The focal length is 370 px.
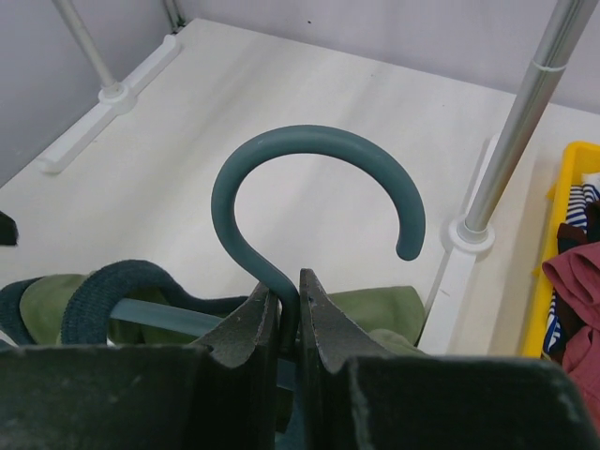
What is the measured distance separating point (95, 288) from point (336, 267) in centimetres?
34.1

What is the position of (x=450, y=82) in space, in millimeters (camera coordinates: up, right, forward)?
(253, 262, 636)

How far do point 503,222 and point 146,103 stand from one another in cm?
62.1

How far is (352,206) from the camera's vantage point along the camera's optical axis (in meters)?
0.512

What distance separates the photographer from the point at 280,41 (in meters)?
0.741

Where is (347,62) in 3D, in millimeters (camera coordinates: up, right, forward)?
(312, 89, 687)

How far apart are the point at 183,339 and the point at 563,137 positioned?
62.9 centimetres

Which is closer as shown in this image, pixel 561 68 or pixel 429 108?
pixel 561 68

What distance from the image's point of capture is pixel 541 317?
1.156 feet

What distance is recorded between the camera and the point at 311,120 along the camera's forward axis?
0.611 m

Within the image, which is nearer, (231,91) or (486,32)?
(486,32)

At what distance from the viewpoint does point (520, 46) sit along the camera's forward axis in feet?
1.839

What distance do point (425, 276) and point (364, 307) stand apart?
9.0cm

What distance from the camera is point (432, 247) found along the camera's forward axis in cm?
47.0

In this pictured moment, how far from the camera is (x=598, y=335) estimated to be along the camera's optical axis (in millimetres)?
325

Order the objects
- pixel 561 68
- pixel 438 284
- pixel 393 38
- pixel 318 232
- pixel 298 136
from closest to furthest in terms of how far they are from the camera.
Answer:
1. pixel 298 136
2. pixel 561 68
3. pixel 438 284
4. pixel 318 232
5. pixel 393 38

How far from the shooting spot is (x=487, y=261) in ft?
1.487

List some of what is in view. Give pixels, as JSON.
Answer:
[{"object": "slate-teal hanger", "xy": [309, 140]}]
